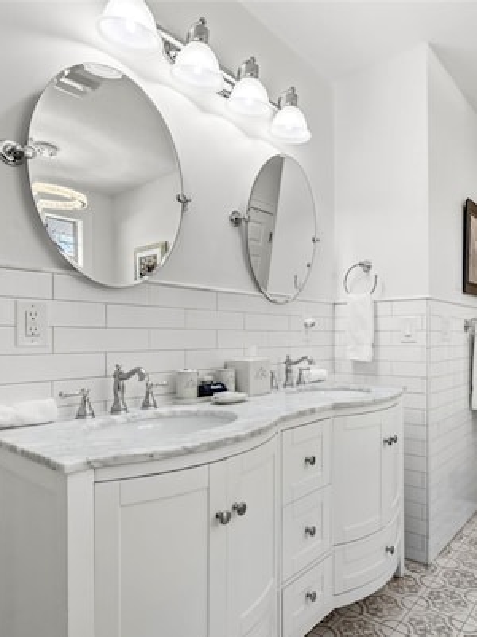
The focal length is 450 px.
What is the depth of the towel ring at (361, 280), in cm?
246.8
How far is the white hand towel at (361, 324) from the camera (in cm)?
241.6
